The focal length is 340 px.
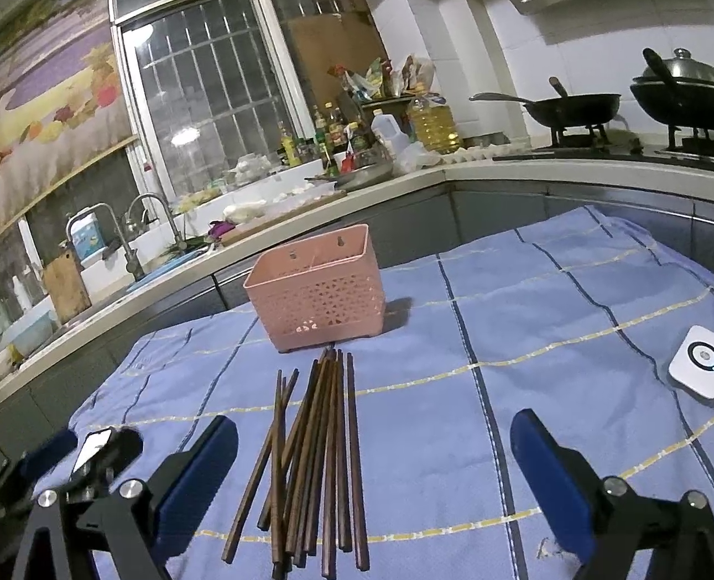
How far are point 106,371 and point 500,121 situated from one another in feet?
5.329

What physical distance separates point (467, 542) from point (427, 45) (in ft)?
5.061

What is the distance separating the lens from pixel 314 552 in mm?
187

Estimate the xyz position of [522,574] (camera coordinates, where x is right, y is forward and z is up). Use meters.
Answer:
(0.097, 0.130, -0.165)

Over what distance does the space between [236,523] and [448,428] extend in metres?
0.195

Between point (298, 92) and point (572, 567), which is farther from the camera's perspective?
point (298, 92)

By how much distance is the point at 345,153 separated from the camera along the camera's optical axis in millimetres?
1333

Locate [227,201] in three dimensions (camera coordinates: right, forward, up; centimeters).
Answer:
(-51.9, 127.3, 36.3)

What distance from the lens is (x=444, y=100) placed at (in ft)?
3.577

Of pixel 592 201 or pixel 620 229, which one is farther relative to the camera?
pixel 592 201

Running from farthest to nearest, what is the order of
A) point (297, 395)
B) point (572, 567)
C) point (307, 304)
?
point (307, 304), point (297, 395), point (572, 567)

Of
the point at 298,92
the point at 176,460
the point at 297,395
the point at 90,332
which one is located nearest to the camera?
the point at 176,460

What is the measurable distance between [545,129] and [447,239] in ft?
2.158

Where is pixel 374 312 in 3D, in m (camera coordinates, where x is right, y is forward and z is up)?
(0.021, 0.409, -0.027)

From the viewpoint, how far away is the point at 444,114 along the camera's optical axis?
113.2 cm

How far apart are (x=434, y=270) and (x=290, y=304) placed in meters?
0.257

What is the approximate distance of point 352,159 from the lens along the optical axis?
1308 millimetres

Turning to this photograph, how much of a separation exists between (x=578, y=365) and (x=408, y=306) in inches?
9.79

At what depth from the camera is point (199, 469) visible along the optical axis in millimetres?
81

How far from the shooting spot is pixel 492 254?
53.9cm

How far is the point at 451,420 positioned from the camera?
0.260m

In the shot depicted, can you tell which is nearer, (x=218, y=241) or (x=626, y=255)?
(x=626, y=255)

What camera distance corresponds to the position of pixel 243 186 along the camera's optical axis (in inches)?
50.91
